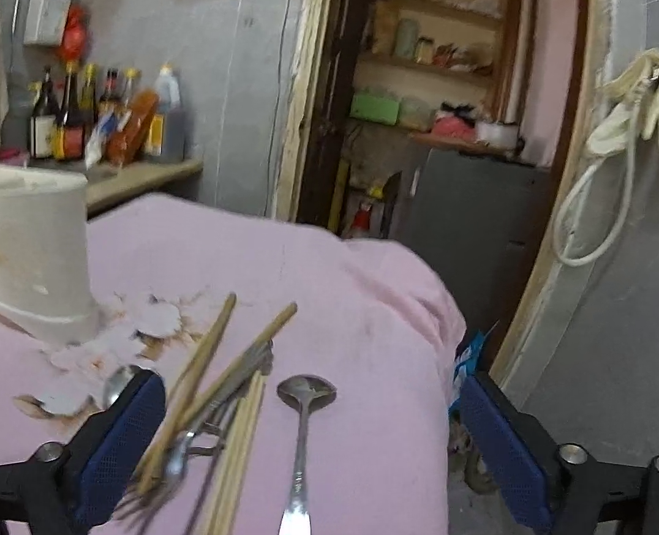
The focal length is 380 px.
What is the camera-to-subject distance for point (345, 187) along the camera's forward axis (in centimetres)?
195.4

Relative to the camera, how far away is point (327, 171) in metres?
1.535

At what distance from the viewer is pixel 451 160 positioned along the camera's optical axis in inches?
44.78

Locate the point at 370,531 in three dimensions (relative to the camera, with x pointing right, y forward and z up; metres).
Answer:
(0.024, 0.167, -0.142)

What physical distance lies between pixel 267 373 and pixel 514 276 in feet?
4.049

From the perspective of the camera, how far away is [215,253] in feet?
1.433

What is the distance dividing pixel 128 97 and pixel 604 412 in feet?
4.548

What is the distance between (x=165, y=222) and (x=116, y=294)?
0.632 feet

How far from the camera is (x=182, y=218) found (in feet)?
1.685

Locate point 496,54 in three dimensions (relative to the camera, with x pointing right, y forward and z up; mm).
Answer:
(955, 1725, 1188)

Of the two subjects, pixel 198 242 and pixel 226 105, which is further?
pixel 226 105

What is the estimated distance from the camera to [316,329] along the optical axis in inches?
13.25

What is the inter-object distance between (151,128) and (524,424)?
0.932 meters

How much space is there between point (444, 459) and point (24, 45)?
4.032 ft

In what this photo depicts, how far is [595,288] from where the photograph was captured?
2.546 feet

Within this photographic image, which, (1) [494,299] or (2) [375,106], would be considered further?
(2) [375,106]

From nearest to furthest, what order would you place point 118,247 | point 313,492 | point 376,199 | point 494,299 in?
point 313,492 < point 118,247 < point 494,299 < point 376,199

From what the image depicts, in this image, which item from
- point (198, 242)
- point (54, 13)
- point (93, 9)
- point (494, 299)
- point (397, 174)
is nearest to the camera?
point (198, 242)

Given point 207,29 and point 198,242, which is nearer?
point 198,242

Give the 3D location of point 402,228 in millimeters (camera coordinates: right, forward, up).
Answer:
(275, 1407, 149)

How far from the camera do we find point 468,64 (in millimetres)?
1777

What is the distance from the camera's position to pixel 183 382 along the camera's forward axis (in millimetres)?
252

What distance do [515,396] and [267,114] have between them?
1052 millimetres
